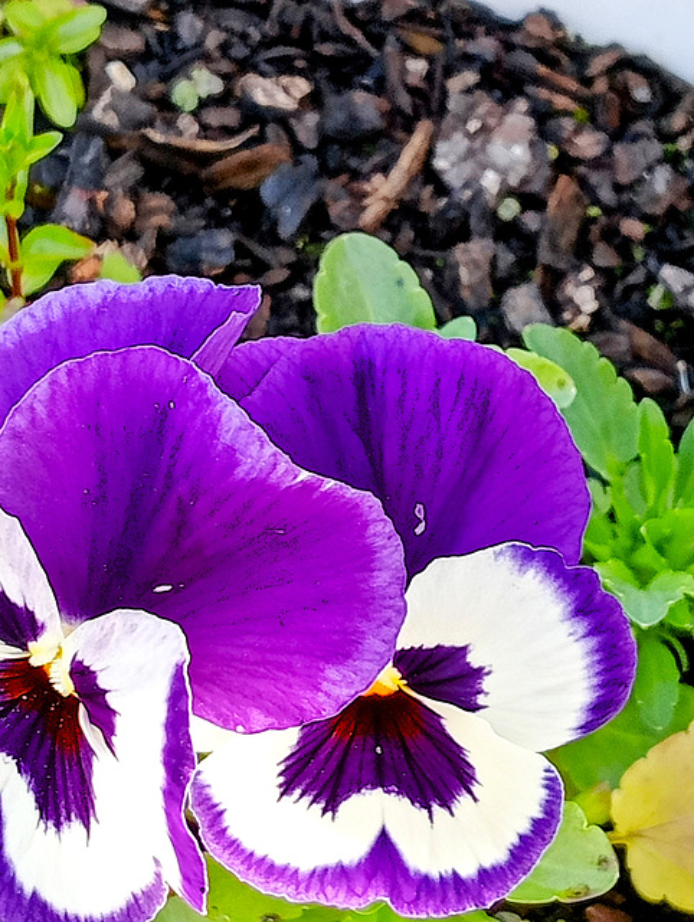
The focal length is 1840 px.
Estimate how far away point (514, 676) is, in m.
0.207
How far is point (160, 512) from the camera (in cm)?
18.1
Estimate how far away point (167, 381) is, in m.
0.176
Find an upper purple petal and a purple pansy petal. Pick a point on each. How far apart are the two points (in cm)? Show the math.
Upper purple petal: pixel (422, 435), depth: about 19.9 cm
Purple pansy petal: pixel (380, 829), depth: about 20.7 cm
Difference across the image: about 4.4 cm
Depth difference = 20.7 - 19.9 = 0.8 cm
Distance = sqrt(difference across the image^2 + depth difference^2) = sqrt(4.4^2 + 0.8^2) = 4.5 cm
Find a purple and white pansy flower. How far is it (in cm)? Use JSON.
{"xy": [461, 634], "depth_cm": 20.6}
